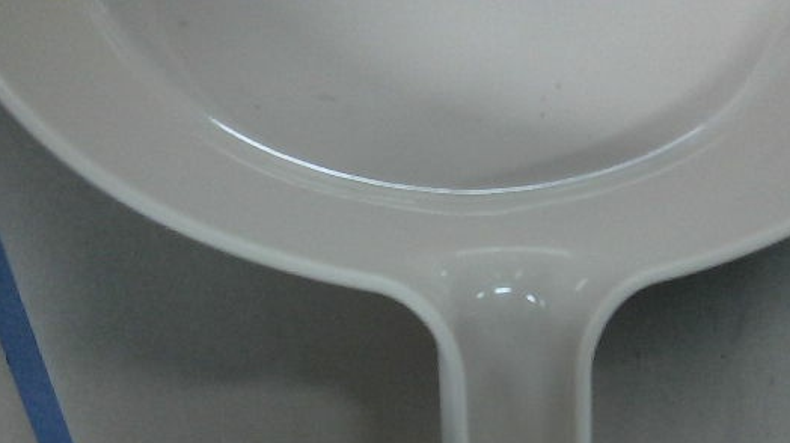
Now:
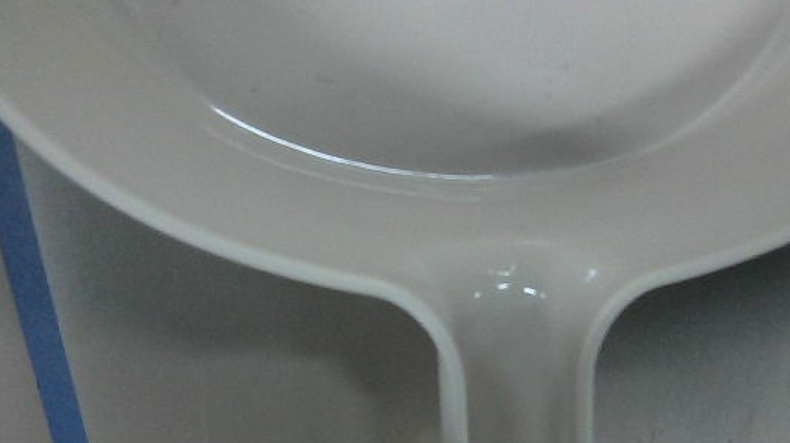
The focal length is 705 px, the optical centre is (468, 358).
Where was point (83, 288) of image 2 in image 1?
[42, 255]
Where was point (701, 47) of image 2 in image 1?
out of view
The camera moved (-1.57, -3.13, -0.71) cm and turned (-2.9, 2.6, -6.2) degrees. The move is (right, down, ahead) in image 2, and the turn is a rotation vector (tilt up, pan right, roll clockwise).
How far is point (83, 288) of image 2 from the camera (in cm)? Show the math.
In image 1: (42, 255)
Lens distortion: small
Corrected for the turn = (42, 255) rotated by (2.9, -2.6, 6.2) degrees = (9, 166)
Shift in y = 166 - 288 = -122 px
Pixels from centre = 166 - 358 = -192 px
Depth = (focal length · move down - pixels from centre · move ahead) / shift = (705 · (-3.13) - (-192) · (-0.71)) / (-122) = (-2206.65 - 136.32) / (-122) = -2342.97 / (-122) = 19.2 cm
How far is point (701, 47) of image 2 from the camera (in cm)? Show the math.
In image 1: out of view, so can't triangulate
Estimated depth ≈ 18.8 cm
